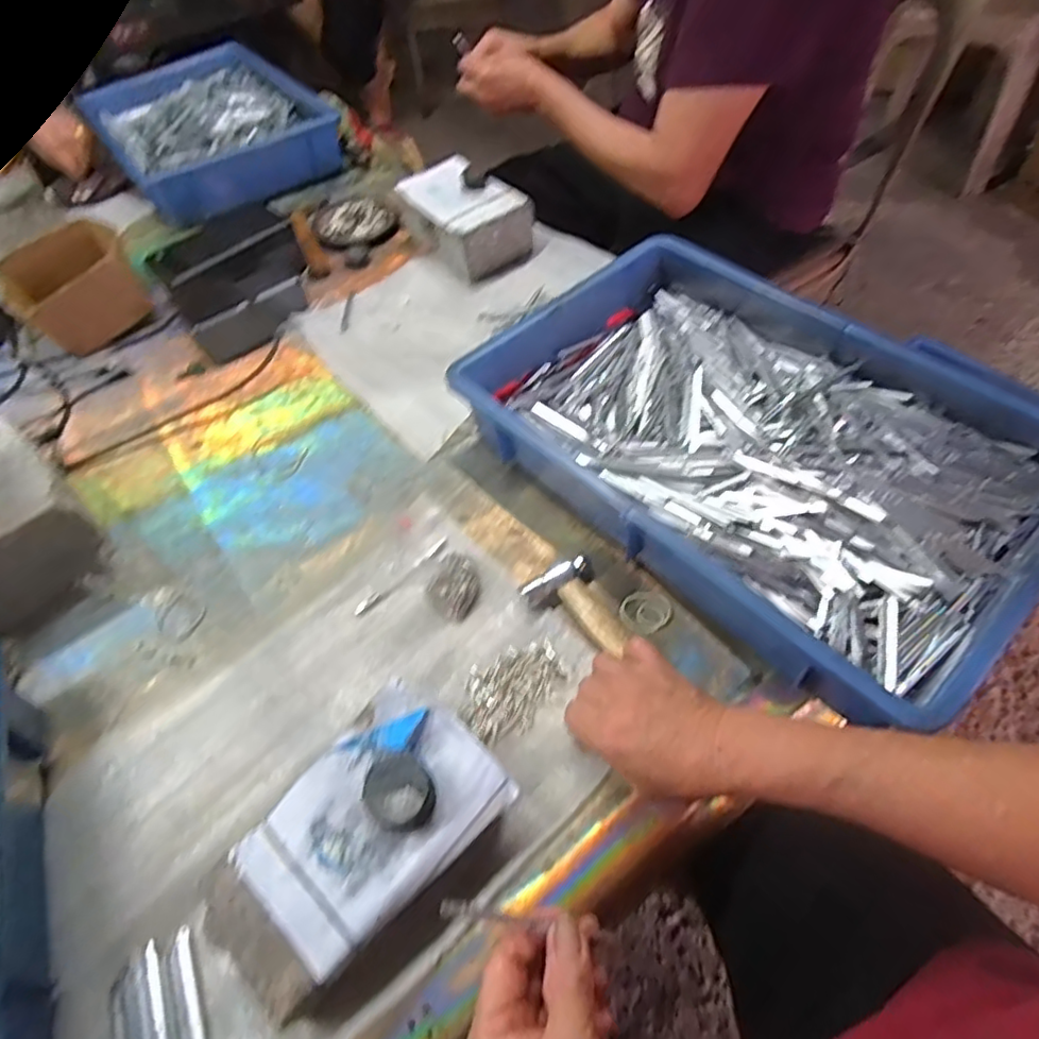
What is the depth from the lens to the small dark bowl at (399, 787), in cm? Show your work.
Opposite edges: (399, 751), (399, 833)
Actual size parallel to the image plane ≈ 4.7 cm
Size in the image = 833 − 751 = 82 px
Focal length ≈ 630 px
Distance from the camera = focal length × actual size ÷ size in the image = 630 × 4.7 ÷ 82 = 36.1 cm
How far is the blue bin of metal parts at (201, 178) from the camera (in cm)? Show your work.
Opposite edges: (124, 175), (327, 104)
Actual size parallel to the image plane ≈ 31.7 cm
Size in the image = √((327 − 124)² + (175 − 104)²) = 215 px
Distance from the camera = focal length × actual size ÷ size in the image = 630 × 31.7 ÷ 215 = 92.9 cm
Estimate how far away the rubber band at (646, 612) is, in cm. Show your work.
Opposite edges: (618, 612), (674, 612)
Actual size parallel to the image plane ≈ 4.2 cm
Size in the image = 674 − 618 = 56 px
Distance from the camera = focal length × actual size ÷ size in the image = 630 × 4.2 ÷ 56 = 47.2 cm
